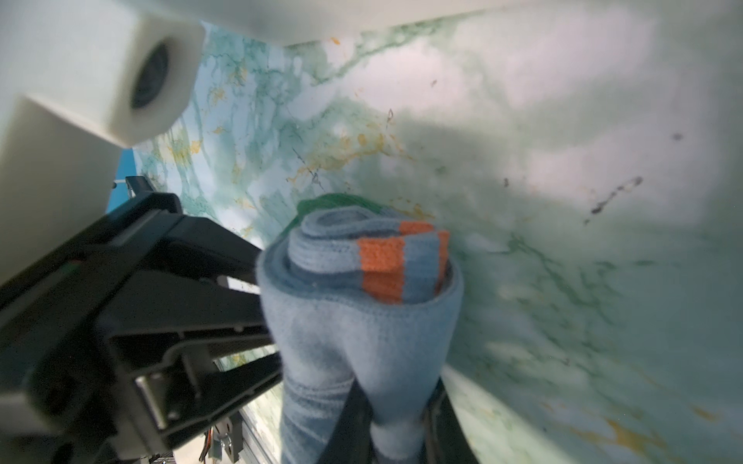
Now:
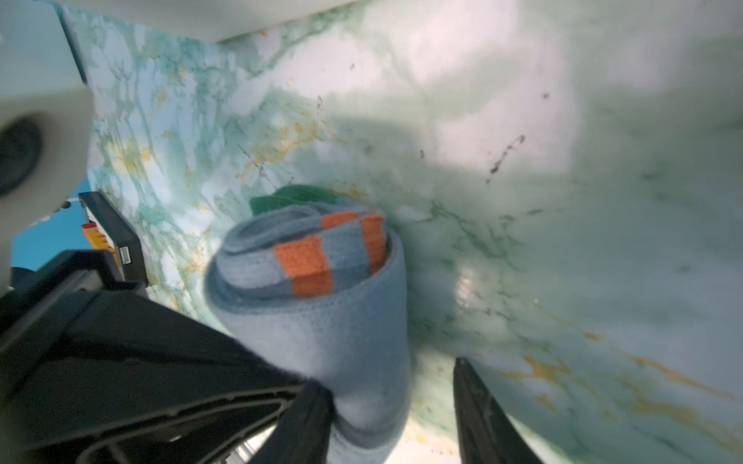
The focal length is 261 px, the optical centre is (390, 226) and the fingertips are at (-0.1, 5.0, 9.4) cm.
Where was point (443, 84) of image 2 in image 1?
[543, 112]
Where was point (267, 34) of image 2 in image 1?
[340, 42]
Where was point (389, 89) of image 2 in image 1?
[475, 110]
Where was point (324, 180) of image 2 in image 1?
[384, 195]
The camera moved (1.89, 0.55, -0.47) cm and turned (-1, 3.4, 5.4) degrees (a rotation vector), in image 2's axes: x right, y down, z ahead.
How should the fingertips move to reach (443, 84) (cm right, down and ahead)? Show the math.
Match in image 1: (543, 112)
Lens distortion: small
Without the rotation = (543, 112) rotated by (1, -3.4, -5.4) degrees = (513, 97)
Shift in x = 513 - 443 = 70 px
Pixels from centre = 513 - 390 = 123 px
Depth = (focal length × move right - pixels from centre × move ahead) / shift = (261 × 1.89 - 123 × (-0.47)) / 70 = (493.29 - (-57.81)) / 70 = 551.1 / 70 = 7.9 cm
Right of the camera ≈ 1.6 cm
Down from the camera ≈ -4.0 cm
From the fingertips = (right, down, depth) - fingertips = (1.6, -4.0, 7.9) - (-0.1, 5.0, 9.4) = (1.7, -9.0, -1.5) cm
Would the fingertips close on that exact spot? no
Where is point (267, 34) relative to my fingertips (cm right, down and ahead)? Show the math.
Match in image 1: (340, 42)
Lens distortion: small
Without the rotation = (340, 42) rotated by (1, -3.4, -5.4) degrees = (305, 39)
Shift in x = 305 - 267 = 38 px
Pixels from centre = 305 - 390 = -85 px
Depth = (focal length × move right - pixels from centre × move ahead) / shift = (261 × 1.89 - (-85) × (-0.47)) / 38 = (493.29 - 39.95) / 38 = 453.34 / 38 = 11.9 cm
Right of the camera ≈ -5.7 cm
Down from the camera ≈ -8.3 cm
From the fingertips = (right, down, depth) - fingertips = (-5.7, -8.3, 11.9) - (-0.1, 5.0, 9.4) = (-5.6, -13.3, 2.5) cm
Would the fingertips close on that exact spot? no
